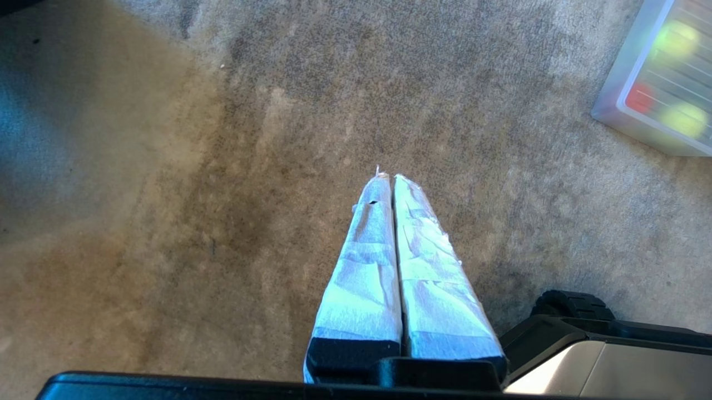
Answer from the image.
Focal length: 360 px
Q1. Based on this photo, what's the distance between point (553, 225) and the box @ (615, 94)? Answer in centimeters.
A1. 21.3 centimeters

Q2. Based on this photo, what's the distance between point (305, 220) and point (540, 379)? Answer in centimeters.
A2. 37.4 centimeters

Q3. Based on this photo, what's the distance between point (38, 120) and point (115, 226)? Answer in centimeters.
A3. 20.3 centimeters

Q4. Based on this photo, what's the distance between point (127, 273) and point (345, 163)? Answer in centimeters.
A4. 38.7 centimeters

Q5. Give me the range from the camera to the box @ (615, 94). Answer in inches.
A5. 20.5 inches

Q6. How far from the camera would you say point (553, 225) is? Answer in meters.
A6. 0.584 meters

